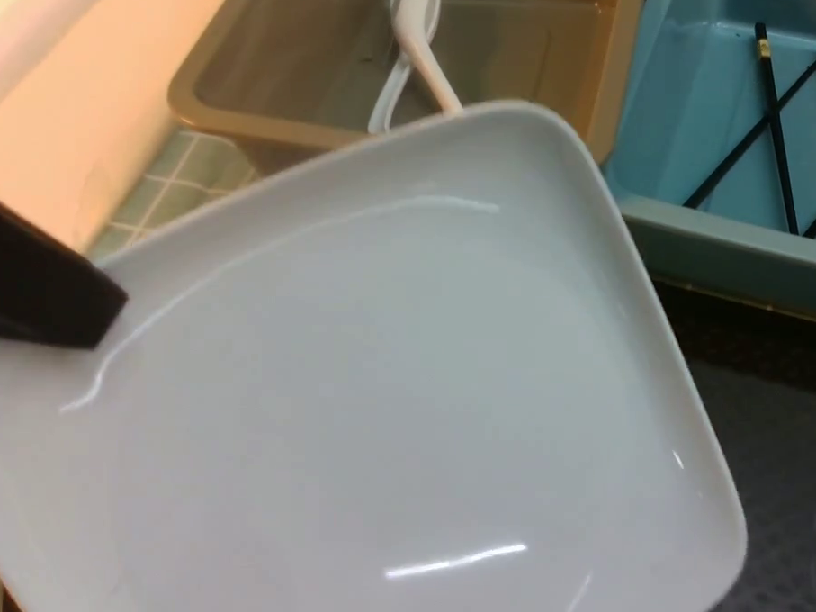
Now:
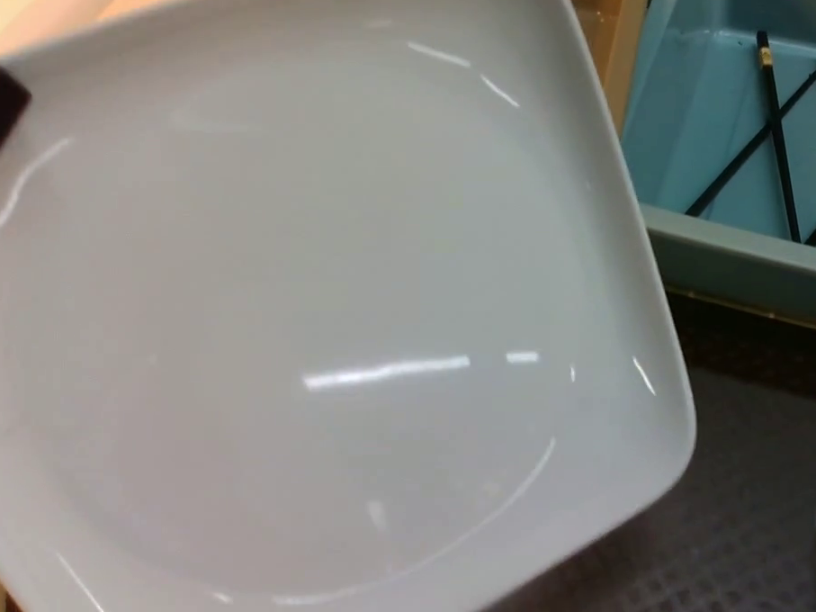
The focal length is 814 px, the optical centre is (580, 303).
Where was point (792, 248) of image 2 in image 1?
[790, 241]
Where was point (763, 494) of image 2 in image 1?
[761, 486]
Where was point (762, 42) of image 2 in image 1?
[760, 34]
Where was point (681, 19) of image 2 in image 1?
[678, 11]
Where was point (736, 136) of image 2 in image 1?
[734, 128]
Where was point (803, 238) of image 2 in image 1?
[801, 231]
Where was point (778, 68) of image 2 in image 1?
[776, 60]
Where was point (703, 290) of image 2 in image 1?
[701, 282]
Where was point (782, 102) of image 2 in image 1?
[780, 94]
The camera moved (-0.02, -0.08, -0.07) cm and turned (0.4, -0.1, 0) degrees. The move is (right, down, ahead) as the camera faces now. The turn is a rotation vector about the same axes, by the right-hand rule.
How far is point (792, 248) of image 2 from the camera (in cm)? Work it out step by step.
In image 1: (790, 241)
Lens distortion: small
Without the rotation = (790, 241) rotated by (-0.4, 0.1, 0) degrees = (791, 247)
Shift in x = 791 - 792 = -1 px, too small to triangulate
Estimated depth ≈ 38.4 cm
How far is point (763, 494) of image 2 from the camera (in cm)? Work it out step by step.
In image 1: (761, 486)
Lens distortion: small
Without the rotation = (761, 486) rotated by (-0.4, 0.1, 0) degrees = (763, 492)
Shift in y = 492 - 494 = -2 px, too small to triangulate
Estimated depth ≈ 40.7 cm
